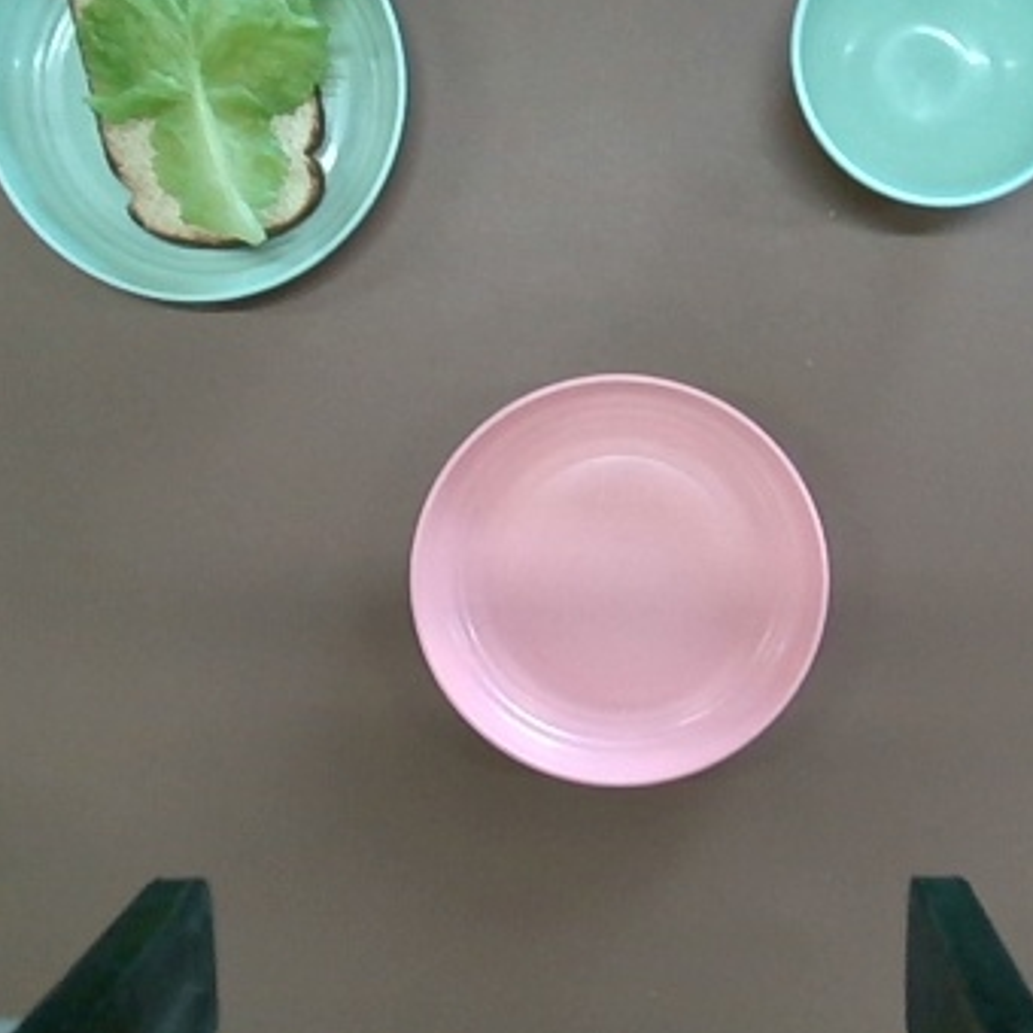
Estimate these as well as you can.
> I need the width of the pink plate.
19.8 cm
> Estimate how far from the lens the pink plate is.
58.2 cm
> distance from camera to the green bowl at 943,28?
54.6 cm
